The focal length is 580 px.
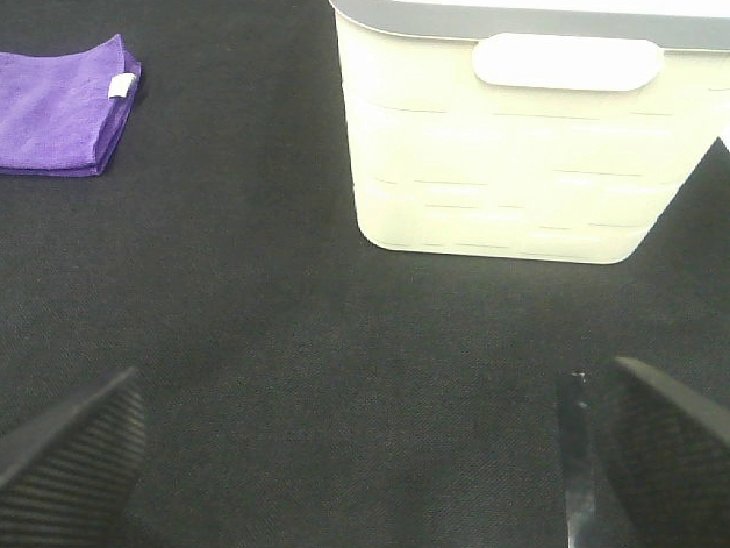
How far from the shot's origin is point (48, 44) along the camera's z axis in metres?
0.608

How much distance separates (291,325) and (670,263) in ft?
0.975

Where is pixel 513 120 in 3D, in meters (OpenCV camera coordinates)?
(0.085, -0.088, 0.331)

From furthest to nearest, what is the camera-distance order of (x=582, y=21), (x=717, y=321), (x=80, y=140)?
(x=80, y=140) > (x=717, y=321) > (x=582, y=21)

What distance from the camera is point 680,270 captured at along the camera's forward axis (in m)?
0.453

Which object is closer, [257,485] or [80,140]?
[257,485]

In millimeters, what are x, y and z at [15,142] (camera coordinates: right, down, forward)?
(-304, -115, 509)

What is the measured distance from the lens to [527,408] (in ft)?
1.257

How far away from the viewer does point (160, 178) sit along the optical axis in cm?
49.8

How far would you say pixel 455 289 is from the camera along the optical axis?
43.8cm

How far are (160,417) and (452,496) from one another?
0.187 m

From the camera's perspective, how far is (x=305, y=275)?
442 millimetres

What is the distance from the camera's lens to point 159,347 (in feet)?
1.321

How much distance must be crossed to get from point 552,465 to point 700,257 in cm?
22.1

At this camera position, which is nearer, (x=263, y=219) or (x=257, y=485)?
(x=257, y=485)

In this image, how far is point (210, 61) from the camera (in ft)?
1.968

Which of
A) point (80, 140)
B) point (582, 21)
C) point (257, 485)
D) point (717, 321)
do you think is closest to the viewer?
point (582, 21)

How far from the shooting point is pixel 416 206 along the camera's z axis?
0.404 m

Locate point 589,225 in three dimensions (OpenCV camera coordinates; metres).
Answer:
(0.157, -0.034, 0.406)

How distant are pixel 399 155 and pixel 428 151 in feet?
0.060

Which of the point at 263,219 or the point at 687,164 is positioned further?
the point at 263,219

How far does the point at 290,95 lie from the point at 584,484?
1.388 ft

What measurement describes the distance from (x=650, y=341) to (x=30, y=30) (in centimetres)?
67.1
